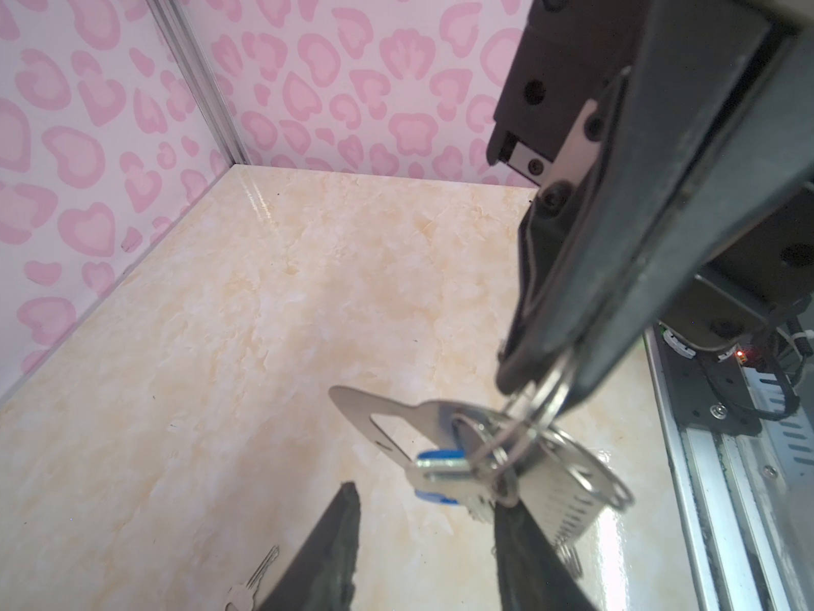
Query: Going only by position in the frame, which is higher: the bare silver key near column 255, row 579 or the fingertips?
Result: the fingertips
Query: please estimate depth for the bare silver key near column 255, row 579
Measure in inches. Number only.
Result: 11.0
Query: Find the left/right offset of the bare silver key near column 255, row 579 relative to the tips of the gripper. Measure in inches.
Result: left by 5.3
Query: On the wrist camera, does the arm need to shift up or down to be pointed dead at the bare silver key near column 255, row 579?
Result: down
